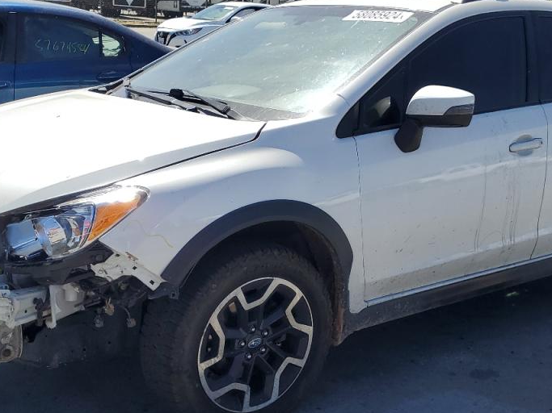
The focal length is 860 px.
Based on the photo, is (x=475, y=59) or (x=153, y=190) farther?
(x=475, y=59)

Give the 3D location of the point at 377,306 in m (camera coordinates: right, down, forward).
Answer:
(0.46, 0.46, 3.86)

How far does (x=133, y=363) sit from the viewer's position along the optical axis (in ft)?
13.7

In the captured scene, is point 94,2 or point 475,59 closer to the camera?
point 475,59

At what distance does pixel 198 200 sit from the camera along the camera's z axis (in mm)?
3175

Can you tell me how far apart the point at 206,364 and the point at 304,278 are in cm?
53

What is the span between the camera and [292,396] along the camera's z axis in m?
3.59

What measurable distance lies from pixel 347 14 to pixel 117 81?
4.29 feet

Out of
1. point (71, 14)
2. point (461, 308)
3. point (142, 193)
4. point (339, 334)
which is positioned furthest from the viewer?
point (71, 14)

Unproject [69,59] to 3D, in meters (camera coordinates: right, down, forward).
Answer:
(-1.76, -1.26, 7.42)

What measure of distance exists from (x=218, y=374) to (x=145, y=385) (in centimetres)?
44

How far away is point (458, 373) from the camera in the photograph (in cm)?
422

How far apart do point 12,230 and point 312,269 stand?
46.9 inches

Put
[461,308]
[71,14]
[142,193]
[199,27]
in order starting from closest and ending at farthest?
1. [142,193]
2. [461,308]
3. [71,14]
4. [199,27]

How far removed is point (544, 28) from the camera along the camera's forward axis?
454 centimetres

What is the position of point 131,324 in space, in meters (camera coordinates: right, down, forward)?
(-0.54, 0.45, 3.24)

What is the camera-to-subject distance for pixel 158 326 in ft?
10.6

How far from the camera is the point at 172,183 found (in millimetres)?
3166

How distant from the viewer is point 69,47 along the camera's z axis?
7.44m

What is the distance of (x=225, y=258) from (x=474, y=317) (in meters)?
2.21

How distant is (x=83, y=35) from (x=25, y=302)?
496 centimetres

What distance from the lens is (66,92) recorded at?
15.1ft
